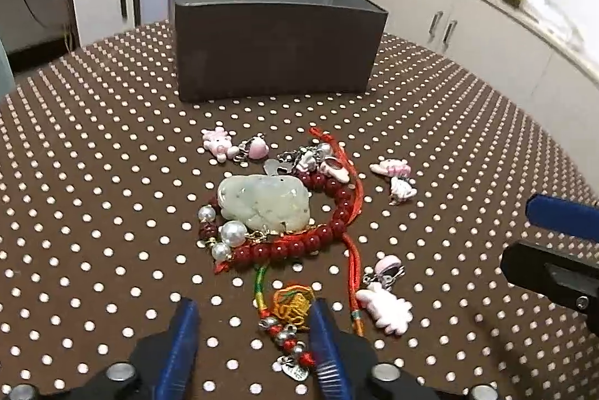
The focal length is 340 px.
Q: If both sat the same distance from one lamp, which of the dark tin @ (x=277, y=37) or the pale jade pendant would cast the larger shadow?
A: the dark tin
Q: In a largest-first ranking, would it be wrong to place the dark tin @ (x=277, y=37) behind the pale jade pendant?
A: yes
